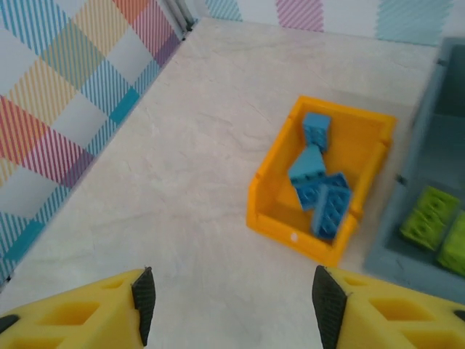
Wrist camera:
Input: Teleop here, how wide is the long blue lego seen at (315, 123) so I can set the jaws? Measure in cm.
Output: roughly 3.0 centimetres
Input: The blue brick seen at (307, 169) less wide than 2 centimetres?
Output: no
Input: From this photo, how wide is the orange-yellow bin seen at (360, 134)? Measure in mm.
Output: About 119 millimetres.
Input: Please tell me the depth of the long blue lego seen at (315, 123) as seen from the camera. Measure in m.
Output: Close to 0.358 metres.
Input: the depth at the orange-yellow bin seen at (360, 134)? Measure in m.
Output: The orange-yellow bin seen at (360, 134) sits about 0.355 metres away.
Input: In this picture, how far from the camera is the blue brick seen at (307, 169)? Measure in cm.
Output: 37.0 centimetres.
